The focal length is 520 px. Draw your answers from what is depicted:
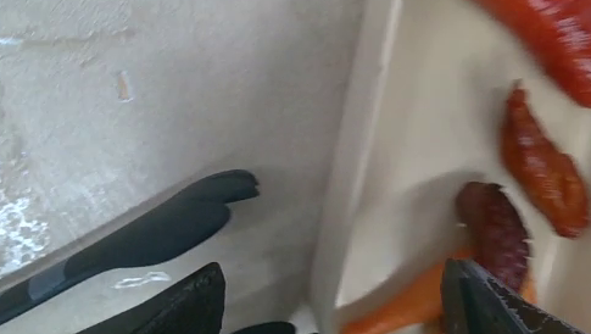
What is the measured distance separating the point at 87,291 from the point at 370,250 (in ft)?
0.32

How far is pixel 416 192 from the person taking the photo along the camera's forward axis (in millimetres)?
189

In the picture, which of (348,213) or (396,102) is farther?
(396,102)

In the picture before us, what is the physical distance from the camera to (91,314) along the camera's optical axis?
18.4cm

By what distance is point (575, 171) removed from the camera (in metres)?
0.17

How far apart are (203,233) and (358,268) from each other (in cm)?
5.7

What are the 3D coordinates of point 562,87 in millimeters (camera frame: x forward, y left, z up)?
(170, -92, 28)

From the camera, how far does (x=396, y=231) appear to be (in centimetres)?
19.0

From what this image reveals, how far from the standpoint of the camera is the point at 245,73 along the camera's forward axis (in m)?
0.18

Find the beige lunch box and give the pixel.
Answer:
(362,178)

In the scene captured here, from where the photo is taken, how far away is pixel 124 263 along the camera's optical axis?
0.580 ft

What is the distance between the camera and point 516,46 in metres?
0.18

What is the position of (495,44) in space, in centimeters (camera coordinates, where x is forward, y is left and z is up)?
(18.3, -7.3, 4.5)

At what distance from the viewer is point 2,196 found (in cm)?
17.6

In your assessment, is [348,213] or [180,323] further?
[348,213]

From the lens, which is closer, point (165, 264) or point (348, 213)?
point (348, 213)

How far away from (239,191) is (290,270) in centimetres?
3.5

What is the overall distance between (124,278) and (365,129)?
96mm
